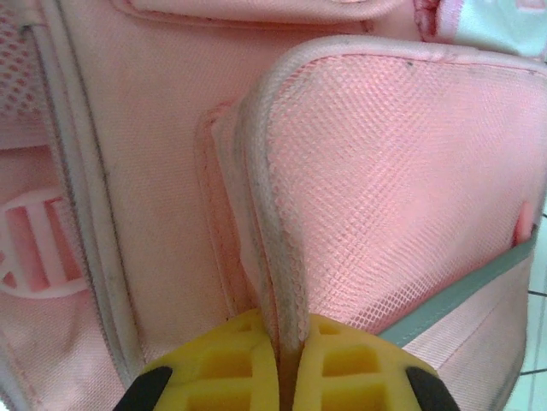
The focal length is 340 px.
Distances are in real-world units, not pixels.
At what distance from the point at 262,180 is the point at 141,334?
67 mm

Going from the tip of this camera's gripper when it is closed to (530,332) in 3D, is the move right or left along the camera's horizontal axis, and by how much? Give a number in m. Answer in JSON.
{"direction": "right", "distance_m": 0.323}

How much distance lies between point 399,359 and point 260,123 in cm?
5.7

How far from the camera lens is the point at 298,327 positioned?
8.0 centimetres

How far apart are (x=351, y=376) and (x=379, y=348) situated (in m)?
0.012

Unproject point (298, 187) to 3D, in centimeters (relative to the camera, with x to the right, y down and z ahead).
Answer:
(0.6, -0.5, 8.0)

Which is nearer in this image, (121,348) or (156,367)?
(156,367)

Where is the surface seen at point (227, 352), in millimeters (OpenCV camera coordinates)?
(-9, 31, 71)

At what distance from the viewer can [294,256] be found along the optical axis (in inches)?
3.07

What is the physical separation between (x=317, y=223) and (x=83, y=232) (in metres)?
0.066

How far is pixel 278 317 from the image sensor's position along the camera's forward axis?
0.259 feet

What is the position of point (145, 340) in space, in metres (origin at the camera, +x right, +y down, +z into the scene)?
(-0.040, 0.042, 0.106)

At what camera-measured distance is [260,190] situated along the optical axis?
76 millimetres

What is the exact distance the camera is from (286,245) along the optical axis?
0.254ft

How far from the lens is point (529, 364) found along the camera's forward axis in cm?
42.2

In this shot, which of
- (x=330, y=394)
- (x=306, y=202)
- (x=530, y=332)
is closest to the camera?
(x=330, y=394)

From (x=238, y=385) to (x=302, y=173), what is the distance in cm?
4.7

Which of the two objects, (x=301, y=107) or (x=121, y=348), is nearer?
(x=301, y=107)

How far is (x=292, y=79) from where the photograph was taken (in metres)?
0.077

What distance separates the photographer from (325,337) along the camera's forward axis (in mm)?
76

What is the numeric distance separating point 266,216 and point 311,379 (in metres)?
0.034

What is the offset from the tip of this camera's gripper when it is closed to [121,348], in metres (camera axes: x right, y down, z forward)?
(-0.047, 0.008, 0.008)

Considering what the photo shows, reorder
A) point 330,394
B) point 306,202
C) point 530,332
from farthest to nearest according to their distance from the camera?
point 530,332 > point 306,202 > point 330,394

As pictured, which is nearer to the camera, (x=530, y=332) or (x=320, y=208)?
(x=320, y=208)

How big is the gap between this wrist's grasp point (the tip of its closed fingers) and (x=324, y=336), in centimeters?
2.0

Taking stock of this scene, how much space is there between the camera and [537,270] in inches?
16.62
